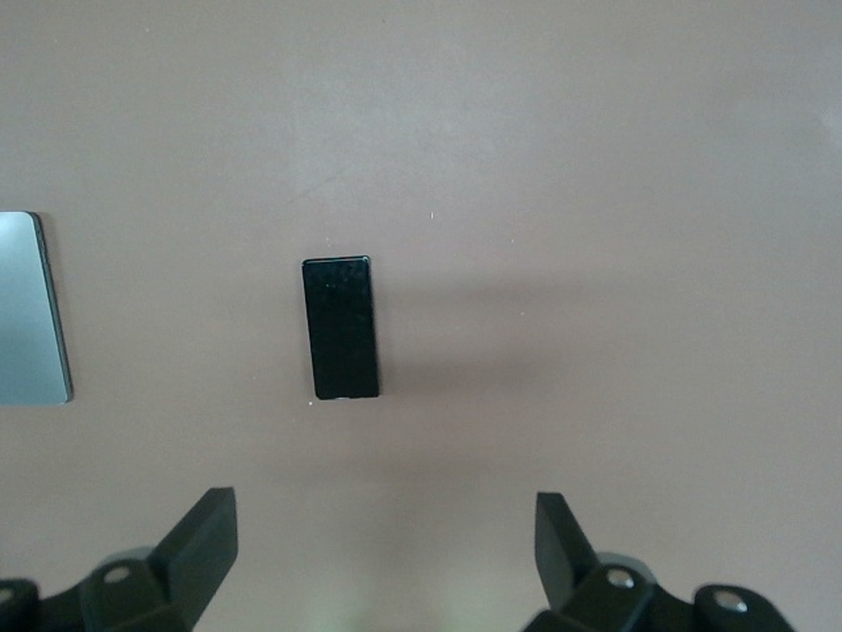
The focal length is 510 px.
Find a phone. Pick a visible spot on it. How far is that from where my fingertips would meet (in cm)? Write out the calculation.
Where the fingertips would meet: at (390, 503), depth: about 16.4 cm
Phone: at (337, 283), depth: about 54.6 cm
Ahead = object depth - fingertip depth = 54.6 - 16.4 = 38.2 cm
Right of the fingertips: about -8.2 cm
Down from the fingertips: about -9.6 cm
Total distance = sqrt(ahead^2 + right^2 + down^2) = sqrt(38.2^2 + (-8.2)^2 + (-9.6)^2) = 40.2 cm
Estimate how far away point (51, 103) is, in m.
0.503
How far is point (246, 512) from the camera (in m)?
0.612
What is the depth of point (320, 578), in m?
0.635
